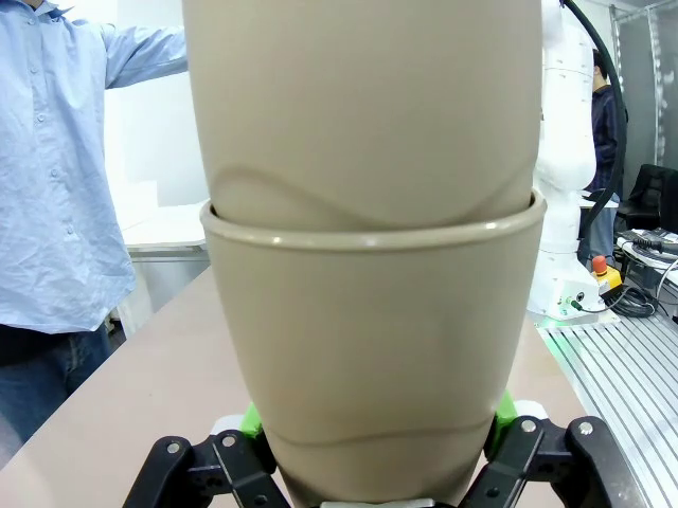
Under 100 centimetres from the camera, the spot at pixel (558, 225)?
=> yes
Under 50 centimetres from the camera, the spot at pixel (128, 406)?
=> yes
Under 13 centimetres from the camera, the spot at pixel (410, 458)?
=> yes
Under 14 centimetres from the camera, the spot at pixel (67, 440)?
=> no
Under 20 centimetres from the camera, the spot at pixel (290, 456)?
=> yes
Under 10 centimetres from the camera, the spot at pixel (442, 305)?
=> yes
